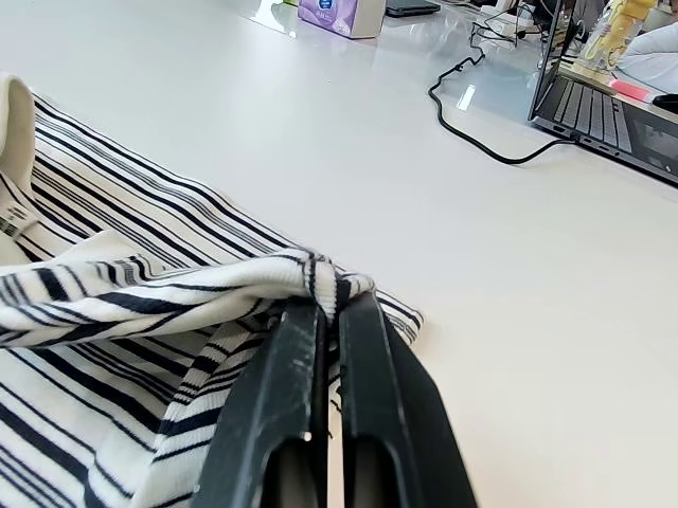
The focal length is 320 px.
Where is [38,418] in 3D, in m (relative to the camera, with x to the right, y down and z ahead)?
(-0.094, 0.046, 0.100)

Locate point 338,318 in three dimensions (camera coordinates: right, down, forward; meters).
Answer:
(0.000, 0.011, 0.077)

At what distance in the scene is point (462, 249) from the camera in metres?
0.212

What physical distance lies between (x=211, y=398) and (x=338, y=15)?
647 mm

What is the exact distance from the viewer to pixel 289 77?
1.164 ft

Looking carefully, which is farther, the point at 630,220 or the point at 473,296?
the point at 630,220

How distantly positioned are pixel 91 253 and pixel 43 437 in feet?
0.233

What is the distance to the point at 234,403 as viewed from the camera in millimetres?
61

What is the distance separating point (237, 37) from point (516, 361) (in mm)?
481

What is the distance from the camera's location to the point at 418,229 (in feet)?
0.710

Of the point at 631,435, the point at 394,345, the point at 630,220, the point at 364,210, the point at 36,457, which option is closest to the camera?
the point at 394,345

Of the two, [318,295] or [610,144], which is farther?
[610,144]

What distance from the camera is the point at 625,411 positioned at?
15.4 centimetres

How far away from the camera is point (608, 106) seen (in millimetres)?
554

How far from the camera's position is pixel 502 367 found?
15.6 cm

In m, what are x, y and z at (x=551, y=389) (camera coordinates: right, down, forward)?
(0.102, 0.056, 0.154)

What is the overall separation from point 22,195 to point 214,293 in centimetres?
14.5

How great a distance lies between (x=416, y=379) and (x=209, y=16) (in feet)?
1.897

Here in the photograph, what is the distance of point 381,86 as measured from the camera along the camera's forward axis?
400 millimetres

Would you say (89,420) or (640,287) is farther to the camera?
(640,287)

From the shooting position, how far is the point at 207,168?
20.8 centimetres

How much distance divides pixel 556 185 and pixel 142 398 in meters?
0.363

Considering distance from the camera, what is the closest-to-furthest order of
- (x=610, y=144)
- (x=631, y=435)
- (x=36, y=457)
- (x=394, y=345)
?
(x=394, y=345), (x=36, y=457), (x=631, y=435), (x=610, y=144)
